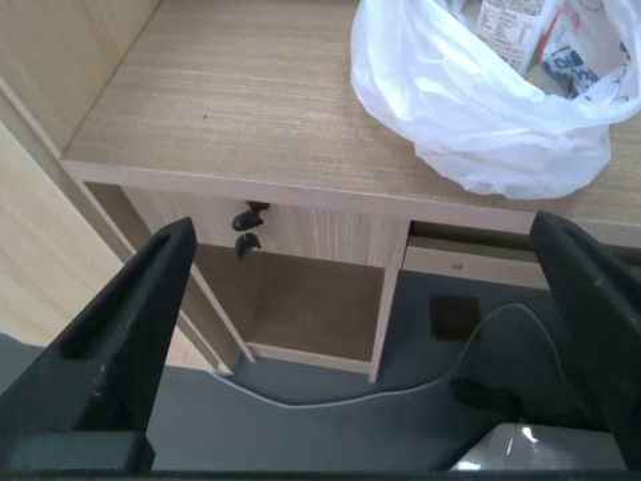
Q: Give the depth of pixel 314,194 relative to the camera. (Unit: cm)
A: approx. 35.8cm
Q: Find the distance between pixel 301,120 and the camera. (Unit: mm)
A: approx. 393mm
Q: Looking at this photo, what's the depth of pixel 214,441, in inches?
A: approx. 34.5in
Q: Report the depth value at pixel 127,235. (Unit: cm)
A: approx. 49.7cm
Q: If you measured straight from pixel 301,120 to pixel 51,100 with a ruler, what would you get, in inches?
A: approx. 8.3in
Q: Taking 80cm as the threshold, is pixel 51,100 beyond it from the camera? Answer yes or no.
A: no
